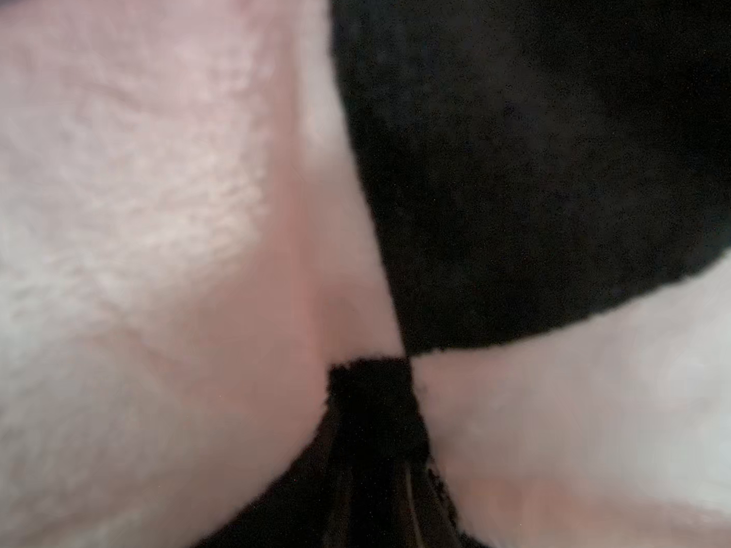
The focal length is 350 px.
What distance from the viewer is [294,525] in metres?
0.07

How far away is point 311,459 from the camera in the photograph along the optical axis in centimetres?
8.4

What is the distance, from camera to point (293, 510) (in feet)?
0.24

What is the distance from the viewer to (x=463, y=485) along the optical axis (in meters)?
0.10
